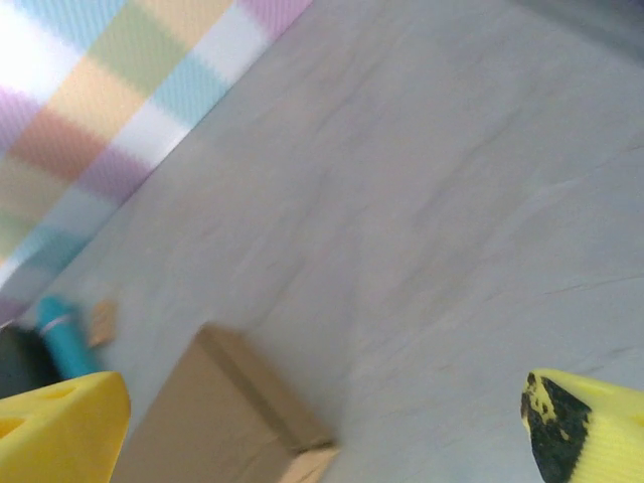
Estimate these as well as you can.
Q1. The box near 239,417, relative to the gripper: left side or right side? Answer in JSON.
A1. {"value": "left"}

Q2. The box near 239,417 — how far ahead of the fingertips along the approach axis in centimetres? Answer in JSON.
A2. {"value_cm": 14.9}

